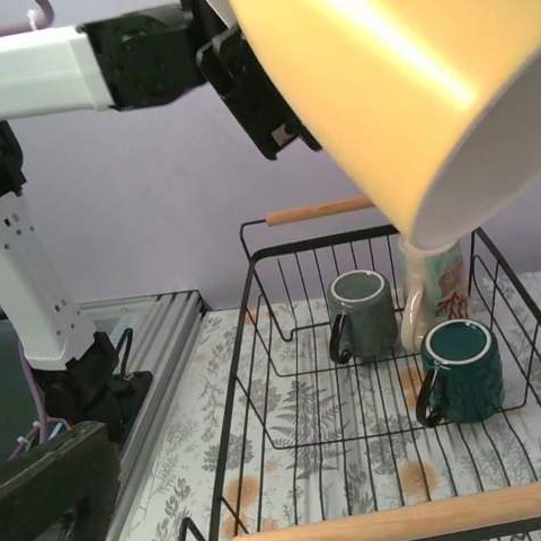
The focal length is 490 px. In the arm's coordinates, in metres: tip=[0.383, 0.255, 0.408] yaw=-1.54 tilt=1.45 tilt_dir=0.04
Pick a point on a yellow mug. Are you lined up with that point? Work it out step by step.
Yellow mug: at (443, 92)
Where the gripper would land if it went straight down: below the image
Error right in the image ≈ 0.024 m
Error up in the image ≈ 0.028 m
Image right, in the arm's axes = (cos(yaw), sin(yaw)) = (cos(-1.54), sin(-1.54)) = (0.031, -1.000)
Image up, in the arm's axes = (-sin(yaw), cos(yaw)) = (1.000, 0.031)
Move = error right · image right + error up · image up = 0.024 · (0.031, -1.000) + 0.028 · (1.000, 0.031) = (0.029, -0.023) m
Target = tip + move = (0.383, 0.255) + (0.029, -0.023) = (0.412, 0.232) m
Length of the move = √(0.029² + (-0.023)²) = 0.037 m
Lined up (within 0.02 m)? 0.037 ≥ 0.02, so no
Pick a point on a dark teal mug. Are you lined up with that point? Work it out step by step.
Dark teal mug: at (463, 388)
Where the gripper would land if it went straight down: below the image
Error right in the image ≈ 0.089 m
Error up in the image ≈ 0.308 m
Image right, in the arm's axes = (cos(yaw), sin(yaw)) = (cos(-1.54), sin(-1.54)) = (0.031, -1.000)
Image up, in the arm's axes = (-sin(yaw), cos(yaw)) = (1.000, 0.031)
Move = error right · image right + error up · image up = 0.089 · (0.031, -1.000) + 0.308 · (1.000, 0.031) = (0.311, -0.079) m
Target = tip + move = (0.383, 0.255) + (0.311, -0.079) = (0.694, 0.176) m
Length of the move = √(0.311² + (-0.079)²) = 0.321 m
Lined up (within 0.02 m)? 0.321 ≥ 0.02, so no
